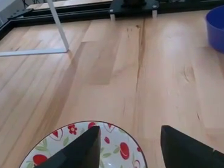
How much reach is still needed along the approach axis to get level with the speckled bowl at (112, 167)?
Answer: 7.8 cm
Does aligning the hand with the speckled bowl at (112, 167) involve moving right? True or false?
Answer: False
